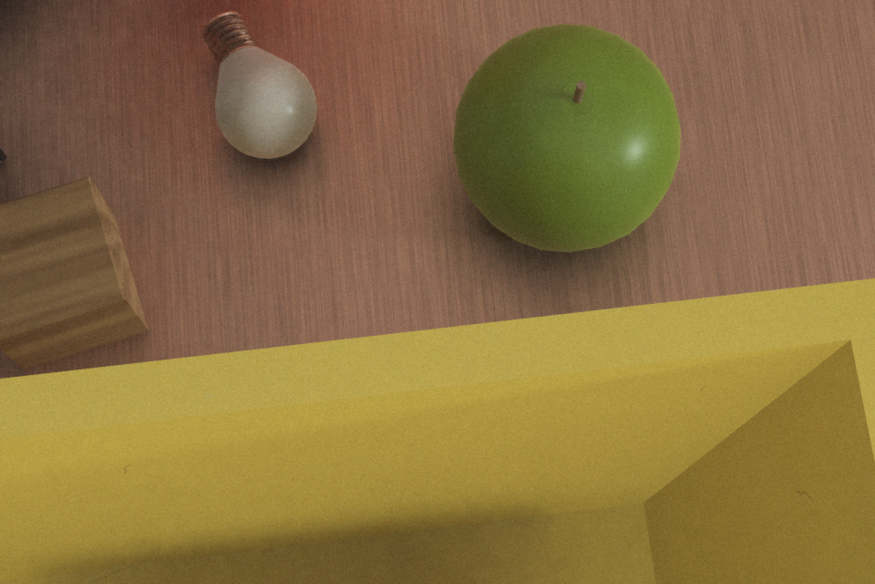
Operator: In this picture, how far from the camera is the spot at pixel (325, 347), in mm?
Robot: 233
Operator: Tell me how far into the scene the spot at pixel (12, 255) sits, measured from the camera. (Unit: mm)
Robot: 423
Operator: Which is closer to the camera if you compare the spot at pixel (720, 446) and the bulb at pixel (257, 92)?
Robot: spot at pixel (720, 446)
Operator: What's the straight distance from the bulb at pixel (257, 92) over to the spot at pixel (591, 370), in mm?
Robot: 238
